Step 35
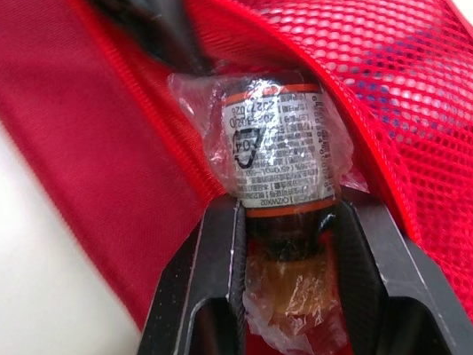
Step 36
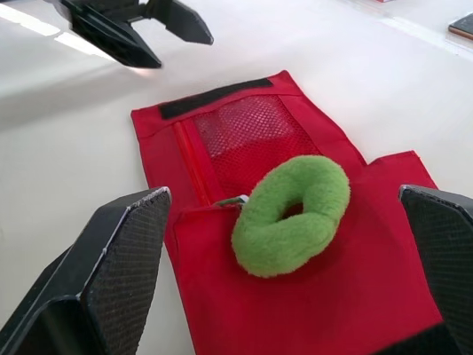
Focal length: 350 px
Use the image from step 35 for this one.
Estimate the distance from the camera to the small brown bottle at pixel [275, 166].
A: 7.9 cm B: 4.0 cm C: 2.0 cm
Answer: A: 7.9 cm
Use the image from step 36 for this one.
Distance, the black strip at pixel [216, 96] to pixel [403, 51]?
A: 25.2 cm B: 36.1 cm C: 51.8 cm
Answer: A: 25.2 cm
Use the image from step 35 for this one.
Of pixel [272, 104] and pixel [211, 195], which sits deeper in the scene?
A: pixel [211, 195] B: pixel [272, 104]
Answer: A: pixel [211, 195]
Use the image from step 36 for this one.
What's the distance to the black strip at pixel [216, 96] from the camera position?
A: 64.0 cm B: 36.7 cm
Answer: B: 36.7 cm
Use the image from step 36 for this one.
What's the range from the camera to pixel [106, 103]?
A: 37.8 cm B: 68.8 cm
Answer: A: 37.8 cm
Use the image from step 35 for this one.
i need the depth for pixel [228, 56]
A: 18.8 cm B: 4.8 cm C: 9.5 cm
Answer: C: 9.5 cm
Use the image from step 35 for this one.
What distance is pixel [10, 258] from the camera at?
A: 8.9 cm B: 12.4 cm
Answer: A: 8.9 cm
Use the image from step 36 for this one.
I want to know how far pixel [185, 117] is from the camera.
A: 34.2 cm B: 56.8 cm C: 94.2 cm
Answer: A: 34.2 cm
